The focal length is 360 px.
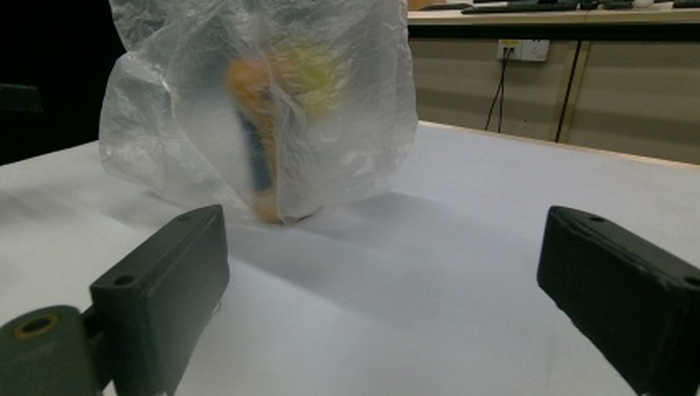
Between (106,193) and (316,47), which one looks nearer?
(316,47)

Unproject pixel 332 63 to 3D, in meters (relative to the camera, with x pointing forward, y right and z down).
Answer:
(0.252, -0.012, -0.094)

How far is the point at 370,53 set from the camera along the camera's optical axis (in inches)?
10.01

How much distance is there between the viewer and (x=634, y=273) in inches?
2.60

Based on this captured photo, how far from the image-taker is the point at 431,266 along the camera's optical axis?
10.36 inches

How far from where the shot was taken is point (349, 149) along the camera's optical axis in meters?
0.285

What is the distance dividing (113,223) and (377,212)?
0.256 metres

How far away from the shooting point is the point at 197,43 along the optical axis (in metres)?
0.267

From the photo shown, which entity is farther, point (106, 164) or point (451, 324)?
point (106, 164)

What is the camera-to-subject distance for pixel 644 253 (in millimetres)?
69

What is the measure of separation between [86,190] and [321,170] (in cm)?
31.0

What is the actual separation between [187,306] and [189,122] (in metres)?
0.270

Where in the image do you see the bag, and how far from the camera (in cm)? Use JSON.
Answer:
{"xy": [264, 106], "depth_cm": 26.6}

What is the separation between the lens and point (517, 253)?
0.881ft

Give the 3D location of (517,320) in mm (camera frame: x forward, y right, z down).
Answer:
(215, 101, 74)

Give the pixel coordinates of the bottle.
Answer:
[255,141]

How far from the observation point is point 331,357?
7.96 inches

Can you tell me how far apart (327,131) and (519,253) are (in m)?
0.171
